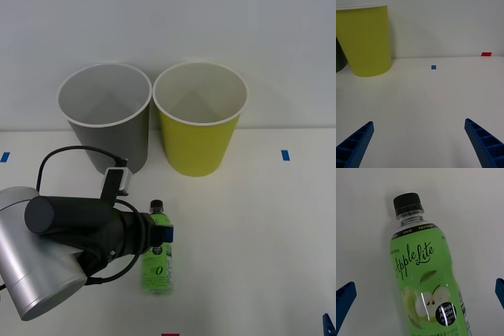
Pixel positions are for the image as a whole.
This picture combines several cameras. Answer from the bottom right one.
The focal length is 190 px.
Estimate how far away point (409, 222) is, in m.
0.203
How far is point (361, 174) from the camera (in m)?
0.239
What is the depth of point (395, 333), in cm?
21.7
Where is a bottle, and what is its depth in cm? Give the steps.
Location: (431, 289)
Edges: (402, 300), (457, 285)
Span in pixels = sqrt((457 - 402)**2 + (300 - 285)**2) = 57 px
Physical span ~ 5.8 cm
Distance = focal length * physical span / span in pixels = 190 * 5.8 / 57 = 19.3 cm
